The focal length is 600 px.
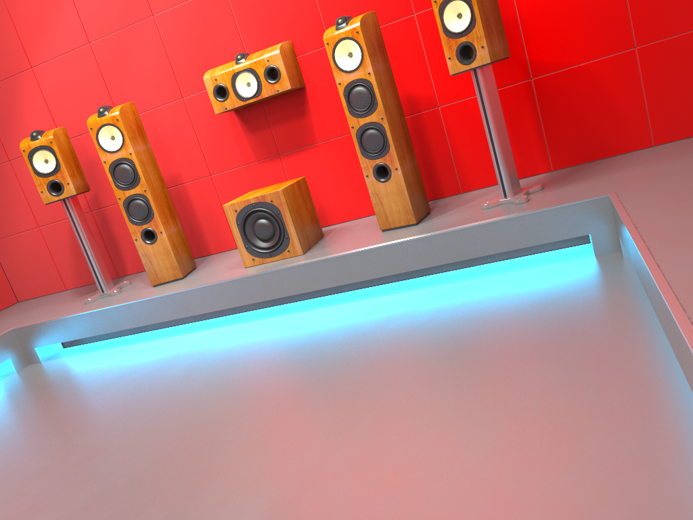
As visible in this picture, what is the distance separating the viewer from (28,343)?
366 cm

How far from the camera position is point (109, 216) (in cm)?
415

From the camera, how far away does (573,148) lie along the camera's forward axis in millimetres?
3175

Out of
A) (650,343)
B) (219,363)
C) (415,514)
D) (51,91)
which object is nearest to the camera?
(415,514)

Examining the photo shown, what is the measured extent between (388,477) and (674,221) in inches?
48.1

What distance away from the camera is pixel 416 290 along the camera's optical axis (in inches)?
112

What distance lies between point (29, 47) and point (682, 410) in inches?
164

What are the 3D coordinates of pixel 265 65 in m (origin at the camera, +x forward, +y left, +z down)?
(3.26, 0.44, -1.06)

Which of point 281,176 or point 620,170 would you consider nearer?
point 620,170

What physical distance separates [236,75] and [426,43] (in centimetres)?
105

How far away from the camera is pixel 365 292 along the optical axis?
3.04m

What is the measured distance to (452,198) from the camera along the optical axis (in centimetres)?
338

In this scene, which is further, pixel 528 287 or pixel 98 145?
pixel 98 145

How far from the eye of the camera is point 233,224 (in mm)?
3195

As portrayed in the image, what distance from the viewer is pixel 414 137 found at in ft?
11.1

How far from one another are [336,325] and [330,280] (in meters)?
0.30

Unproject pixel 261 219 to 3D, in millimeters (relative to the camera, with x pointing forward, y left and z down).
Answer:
(3152, 446, -215)

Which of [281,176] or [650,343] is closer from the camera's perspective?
[650,343]

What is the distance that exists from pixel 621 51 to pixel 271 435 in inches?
98.1

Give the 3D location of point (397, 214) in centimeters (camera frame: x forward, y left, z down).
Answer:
(301, -26, -23)

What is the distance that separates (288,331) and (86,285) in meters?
2.28

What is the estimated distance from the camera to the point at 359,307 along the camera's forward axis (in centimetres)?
284

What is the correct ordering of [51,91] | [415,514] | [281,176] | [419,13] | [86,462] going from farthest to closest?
1. [51,91]
2. [281,176]
3. [419,13]
4. [86,462]
5. [415,514]
